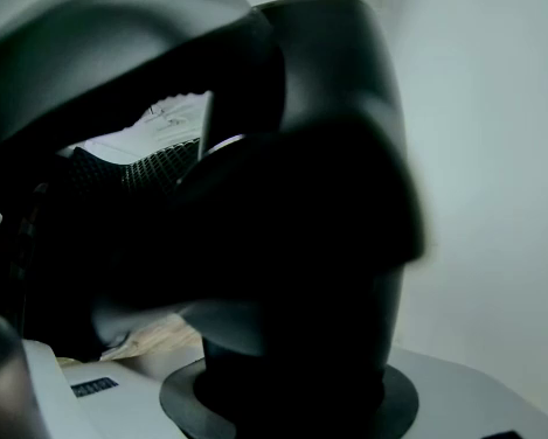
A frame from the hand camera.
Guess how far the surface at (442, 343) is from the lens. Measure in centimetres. 48.0
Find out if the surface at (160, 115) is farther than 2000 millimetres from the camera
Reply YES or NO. YES
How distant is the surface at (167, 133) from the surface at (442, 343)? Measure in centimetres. 445.4
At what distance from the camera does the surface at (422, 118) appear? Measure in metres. 0.817
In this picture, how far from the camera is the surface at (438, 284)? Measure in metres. 0.623
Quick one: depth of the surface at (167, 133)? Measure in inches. 121.3
